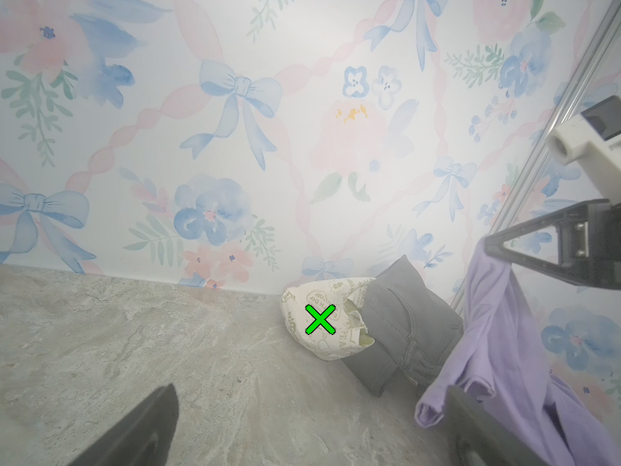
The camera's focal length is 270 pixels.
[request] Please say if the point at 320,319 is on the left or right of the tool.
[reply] Right.
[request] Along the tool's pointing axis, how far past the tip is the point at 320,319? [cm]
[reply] 33.7 centimetres.
